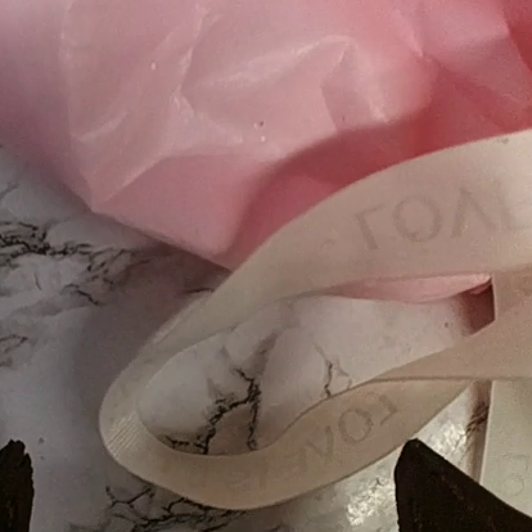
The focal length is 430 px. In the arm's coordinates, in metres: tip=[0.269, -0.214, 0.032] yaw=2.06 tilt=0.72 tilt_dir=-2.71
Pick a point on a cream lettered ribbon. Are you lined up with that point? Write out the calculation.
Cream lettered ribbon: at (501, 206)
Where the gripper would land, going straight down: (209, 457)
Gap right in the image ≈ 0.048 m
Gap up in the image ≈ 0.048 m
Image right, in the arm's axes = (cos(yaw), sin(yaw)) = (cos(2.06), sin(2.06)) = (-0.470, 0.883)
Image up, in the arm's axes = (-sin(yaw), cos(yaw)) = (-0.883, -0.470)
Move = gap right × image right + gap up × image up = 0.048 × (-0.470, 0.883) + 0.048 × (-0.883, -0.470) = (-0.065, 0.020) m
Target = tip + move = (0.269, -0.214) + (-0.065, 0.020) = (0.204, -0.194) m
Distance to move = √((-0.065)² + 0.020²) = 0.068 m
Lined up (within 0.02 m)? 0.068 ≥ 0.02, so no
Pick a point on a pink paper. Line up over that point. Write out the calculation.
Pink paper: at (207, 79)
Where the gripper would land, going straight down: (209, 457)
Gap right in the image ≈ 0.000 m
Gap up in the image ≈ 0.089 m
Image right, in the arm's axes = (cos(yaw), sin(yaw)) = (cos(2.06), sin(2.06)) = (-0.470, 0.883)
Image up, in the arm's axes = (-sin(yaw), cos(yaw)) = (-0.883, -0.470)
Move = gap right × image right + gap up × image up = 0.000 × (-0.470, 0.883) + 0.089 × (-0.883, -0.470) = (-0.079, -0.042) m
Target = tip + move = (0.269, -0.214) + (-0.079, -0.042) = (0.190, -0.256) m
Distance to move = √((-0.079)² + (-0.042)²) = 0.089 m
Lined up already (within 0.02 m)? 0.089 ≥ 0.02, so no
